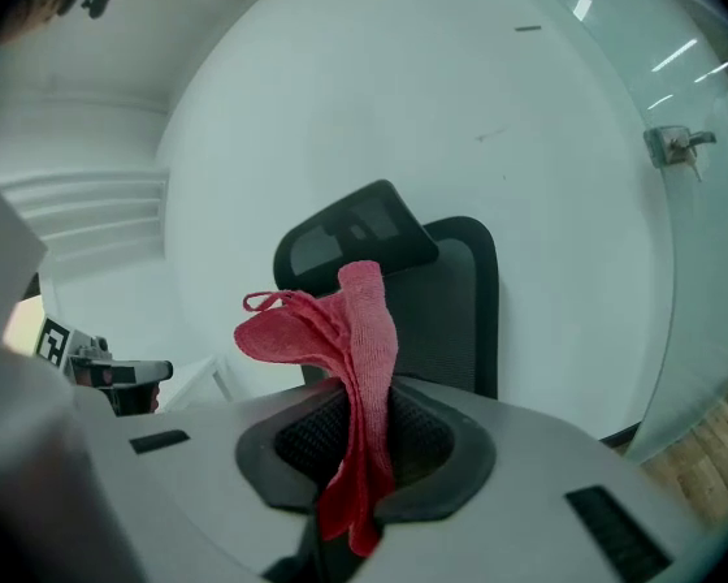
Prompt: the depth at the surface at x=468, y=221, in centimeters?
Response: 30.7

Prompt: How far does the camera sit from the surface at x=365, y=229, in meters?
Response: 0.346

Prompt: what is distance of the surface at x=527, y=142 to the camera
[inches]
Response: 10.8

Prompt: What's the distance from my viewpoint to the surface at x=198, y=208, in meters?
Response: 0.823

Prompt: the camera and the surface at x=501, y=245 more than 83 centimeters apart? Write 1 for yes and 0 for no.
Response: 0

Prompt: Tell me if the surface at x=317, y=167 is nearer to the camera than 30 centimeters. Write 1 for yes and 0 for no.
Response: 0

